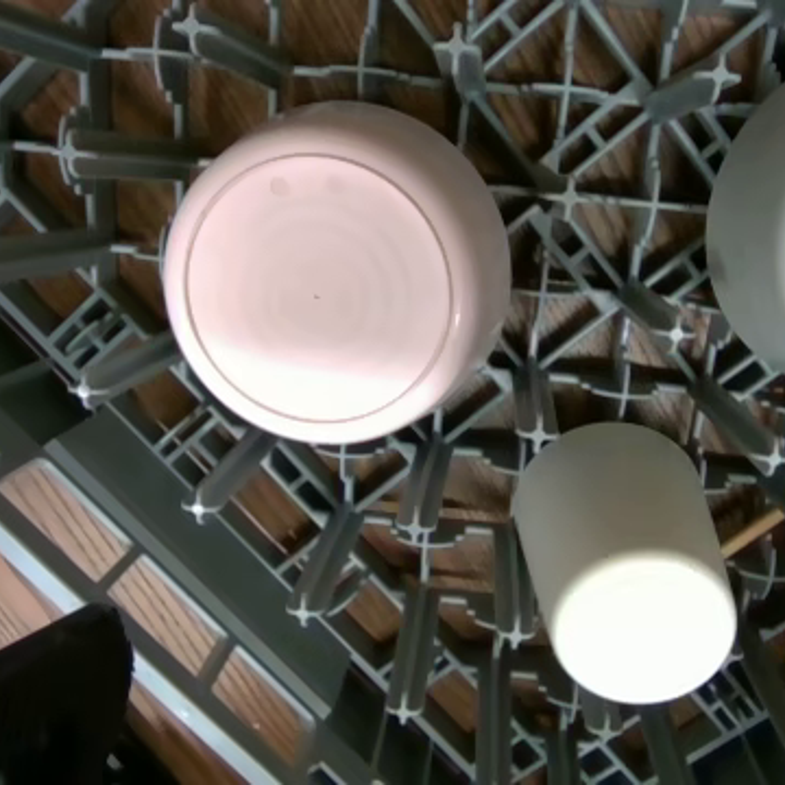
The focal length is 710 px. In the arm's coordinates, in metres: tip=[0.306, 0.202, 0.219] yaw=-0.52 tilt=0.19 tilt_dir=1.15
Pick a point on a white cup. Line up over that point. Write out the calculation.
White cup: pixel (616, 530)
Where the gripper would land: (478, 381)
Offset right in the image ≈ 0.043 m
Offset up in the image ≈ -0.039 m
Image right, in the arm's axes = (cos(yaw), sin(yaw)) = (cos(-0.52), sin(-0.52)) = (0.868, -0.497)
Image up, in the arm's axes = (-sin(yaw), cos(yaw)) = (0.497, 0.868)
Move = offset right × image right + offset up × image up = 0.043 × (0.868, -0.497) + (-0.039) × (0.497, 0.868) = (0.018, -0.055) m
Goal = tip + move = (0.306, 0.202) + (0.018, -0.055) = (0.324, 0.147) m
Length of the move = √(0.018² + (-0.055)²) = 0.058 m
Already lined up (within 0.02 m)? 0.058 ≥ 0.02, so no
